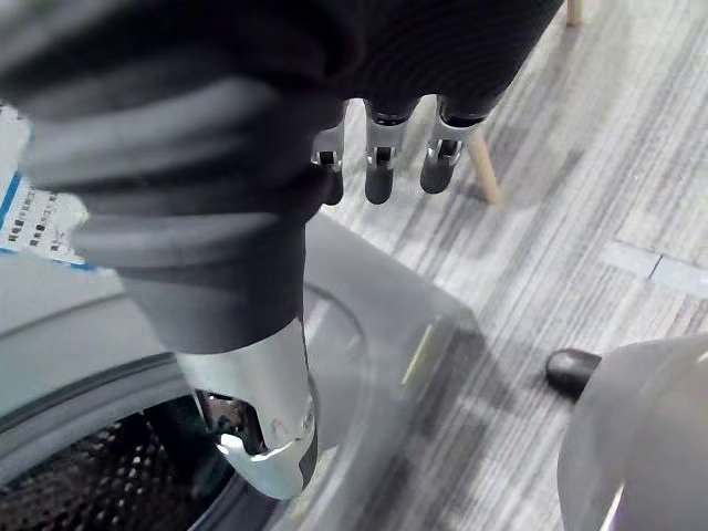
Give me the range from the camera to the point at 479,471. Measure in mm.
535 mm

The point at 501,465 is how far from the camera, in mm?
522 mm

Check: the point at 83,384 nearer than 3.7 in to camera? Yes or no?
No

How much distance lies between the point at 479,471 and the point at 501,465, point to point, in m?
0.037 m

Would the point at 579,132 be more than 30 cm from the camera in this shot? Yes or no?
Yes

